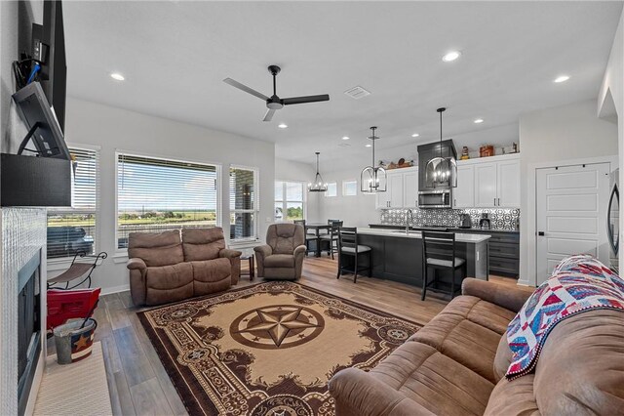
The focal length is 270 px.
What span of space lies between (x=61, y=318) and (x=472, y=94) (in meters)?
5.51

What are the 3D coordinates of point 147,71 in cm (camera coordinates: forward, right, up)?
(308, -186, 154)

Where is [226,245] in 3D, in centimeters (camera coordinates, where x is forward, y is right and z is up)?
(549, -173, -76)

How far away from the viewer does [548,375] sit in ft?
2.58

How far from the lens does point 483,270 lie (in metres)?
4.05

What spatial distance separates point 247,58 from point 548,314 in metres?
3.06

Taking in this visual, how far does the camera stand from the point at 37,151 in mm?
1235

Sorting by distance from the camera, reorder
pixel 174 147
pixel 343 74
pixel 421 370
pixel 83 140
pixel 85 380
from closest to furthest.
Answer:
pixel 421 370 → pixel 85 380 → pixel 343 74 → pixel 83 140 → pixel 174 147

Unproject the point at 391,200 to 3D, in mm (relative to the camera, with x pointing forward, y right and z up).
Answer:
(7086, 2076, 191)

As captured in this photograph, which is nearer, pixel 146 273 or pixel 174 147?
pixel 146 273

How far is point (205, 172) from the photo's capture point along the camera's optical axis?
5.31 m

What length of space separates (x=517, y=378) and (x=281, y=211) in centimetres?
778

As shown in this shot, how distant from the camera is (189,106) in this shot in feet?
13.5

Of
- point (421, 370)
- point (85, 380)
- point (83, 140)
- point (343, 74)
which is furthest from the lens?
point (83, 140)

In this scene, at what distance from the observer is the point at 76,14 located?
2.17 metres

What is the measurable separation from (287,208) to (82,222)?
542cm

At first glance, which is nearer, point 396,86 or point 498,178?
point 396,86

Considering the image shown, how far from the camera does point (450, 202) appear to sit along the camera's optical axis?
6.01 m

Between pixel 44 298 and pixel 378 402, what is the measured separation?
99.7 inches

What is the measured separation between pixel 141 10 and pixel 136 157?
2.94 metres

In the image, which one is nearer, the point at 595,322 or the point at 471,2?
the point at 595,322

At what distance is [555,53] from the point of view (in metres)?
2.74

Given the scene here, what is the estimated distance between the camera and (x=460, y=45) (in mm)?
2594
